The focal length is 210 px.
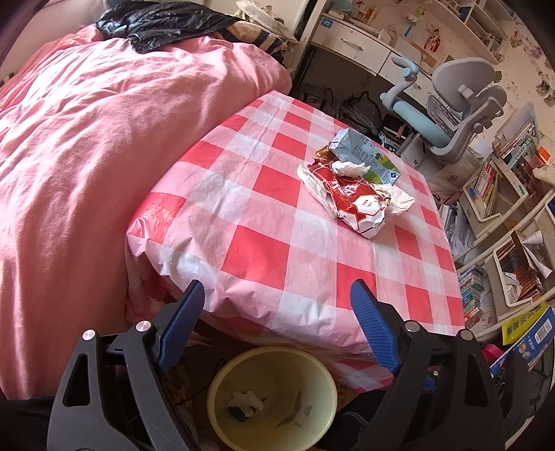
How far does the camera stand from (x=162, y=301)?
23.1cm

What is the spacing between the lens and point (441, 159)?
0.635 metres

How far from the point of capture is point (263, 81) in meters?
0.454

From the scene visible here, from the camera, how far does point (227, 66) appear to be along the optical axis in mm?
363

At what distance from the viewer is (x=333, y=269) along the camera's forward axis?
0.710 feet

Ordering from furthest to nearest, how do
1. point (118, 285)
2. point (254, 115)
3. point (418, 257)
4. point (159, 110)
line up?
point (254, 115) → point (418, 257) → point (159, 110) → point (118, 285)

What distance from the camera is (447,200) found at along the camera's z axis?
837 millimetres

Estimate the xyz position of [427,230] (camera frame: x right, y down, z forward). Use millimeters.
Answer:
(293, 9, 341)

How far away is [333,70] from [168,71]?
4.957 feet

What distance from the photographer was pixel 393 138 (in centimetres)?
133.9

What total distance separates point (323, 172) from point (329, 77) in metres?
1.561

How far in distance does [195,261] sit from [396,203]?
0.898ft

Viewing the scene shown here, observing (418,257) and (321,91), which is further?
(321,91)

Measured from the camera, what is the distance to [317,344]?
184 mm

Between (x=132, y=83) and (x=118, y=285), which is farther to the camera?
(x=132, y=83)

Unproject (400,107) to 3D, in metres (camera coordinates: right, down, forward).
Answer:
(0.511, -0.489, 0.672)
